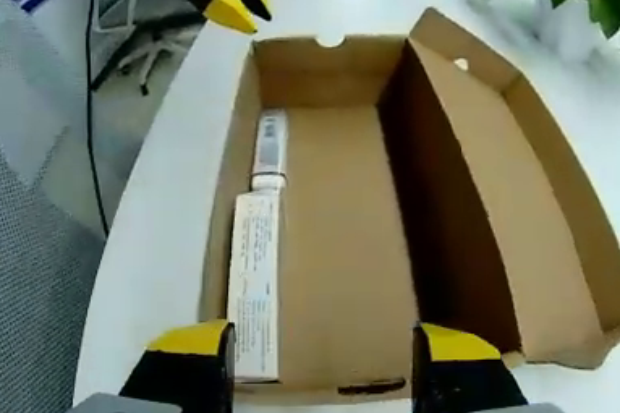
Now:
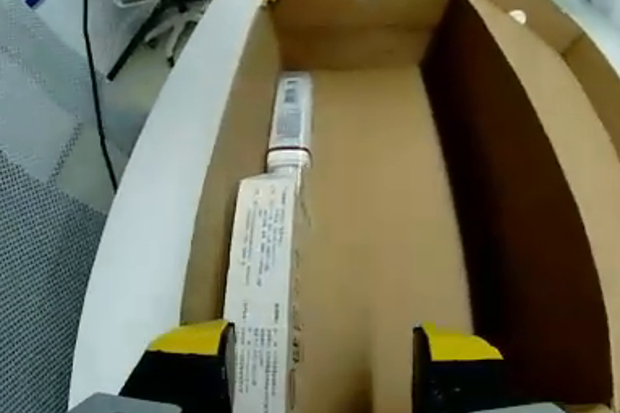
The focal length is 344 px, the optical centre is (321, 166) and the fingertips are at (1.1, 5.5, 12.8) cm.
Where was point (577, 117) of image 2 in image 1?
[503, 148]
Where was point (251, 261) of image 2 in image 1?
[248, 252]
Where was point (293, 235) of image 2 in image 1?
[279, 236]
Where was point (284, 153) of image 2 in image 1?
[265, 177]
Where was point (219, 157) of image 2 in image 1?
[223, 178]
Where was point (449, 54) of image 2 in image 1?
[401, 97]
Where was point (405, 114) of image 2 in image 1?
[363, 146]
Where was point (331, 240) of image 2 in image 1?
[303, 246]
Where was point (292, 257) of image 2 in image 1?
[278, 252]
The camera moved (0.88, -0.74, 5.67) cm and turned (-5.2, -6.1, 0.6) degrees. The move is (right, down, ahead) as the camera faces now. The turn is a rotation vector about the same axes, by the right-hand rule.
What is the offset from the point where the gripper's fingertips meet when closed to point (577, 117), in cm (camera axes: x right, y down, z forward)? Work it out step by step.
Match in image 1: (503, 148)
Lens distortion: too large to triangulate
Estimated depth ≈ 18.0 cm
Right of the camera ≈ 16.9 cm
Down from the camera ≈ -3.3 cm
From the fingertips = (right, down, depth) - fingertips = (16.9, -3.3, 18.0) - (1.1, 5.5, 12.8) = (15.8, -8.8, 5.2) cm
If I closed now, would that point be between the fingertips? no
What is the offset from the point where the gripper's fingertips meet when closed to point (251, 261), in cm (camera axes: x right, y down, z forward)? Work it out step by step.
Match in image 1: (248, 252)
Lens distortion: small
With the camera's turn undone = (248, 252) rotated by (5.2, 6.1, -0.6) degrees = (287, 219)
Shift in y = 219 - 261 = -42 px
Pixels from centre = 219 - 166 = 53 px
Depth = (focal length * move down - pixels from centre * move ahead) / shift = (344 * (-0.74) - 53 * 5.67) / (-42) = (-254.56 - 300.51) / (-42) = -555.07 / (-42) = 13.2 cm
Right of the camera ≈ -2.8 cm
Down from the camera ≈ 3.8 cm
From the fingertips = (right, down, depth) - fingertips = (-2.8, 3.8, 13.2) - (1.1, 5.5, 12.8) = (-3.9, -1.7, 0.4) cm
If I closed now, would that point be between the fingertips? maybe
